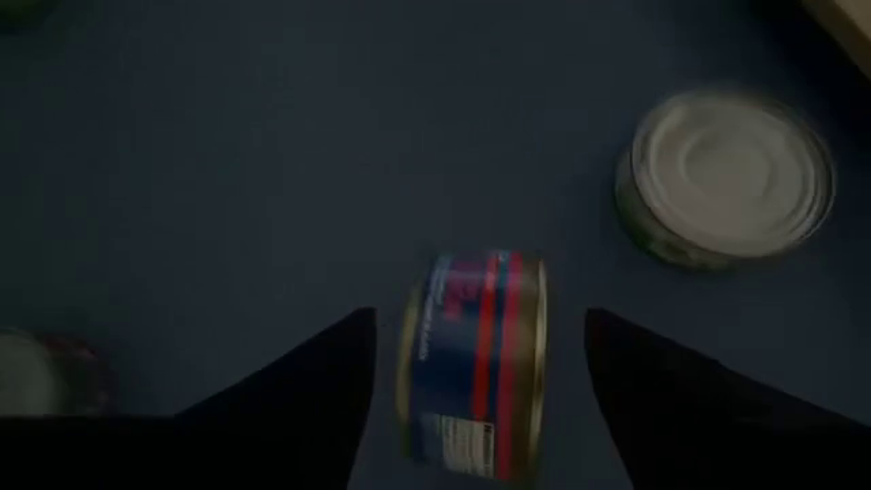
Q: my fingertips and the can @ (470, 379), less than 60 millimetres apart? Return a boolean.
A: True
